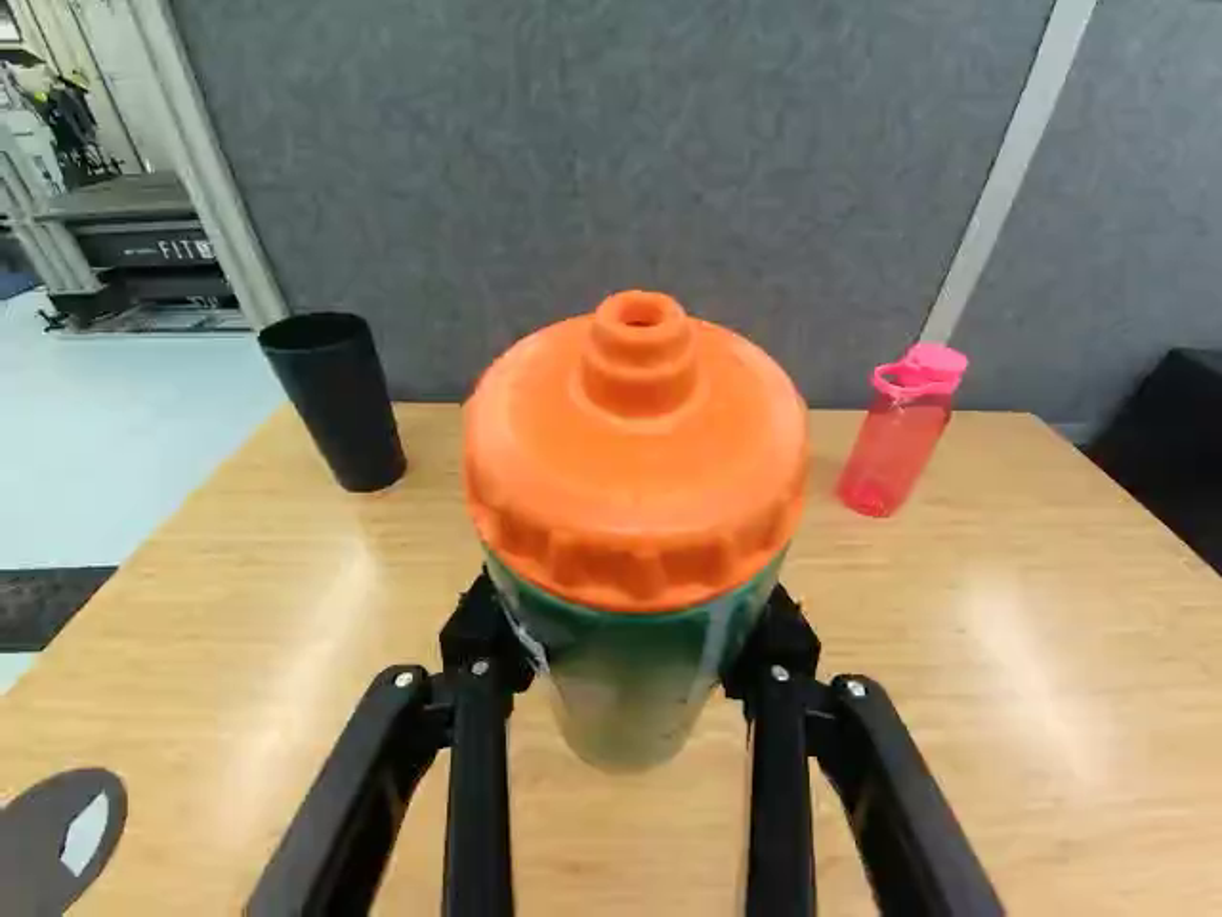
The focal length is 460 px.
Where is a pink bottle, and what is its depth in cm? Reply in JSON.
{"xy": [909, 411], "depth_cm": 39.2}
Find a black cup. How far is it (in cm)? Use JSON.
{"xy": [319, 354], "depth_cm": 37.1}
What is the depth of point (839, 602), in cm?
39.1
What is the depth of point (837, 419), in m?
0.622
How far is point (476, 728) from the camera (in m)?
0.107
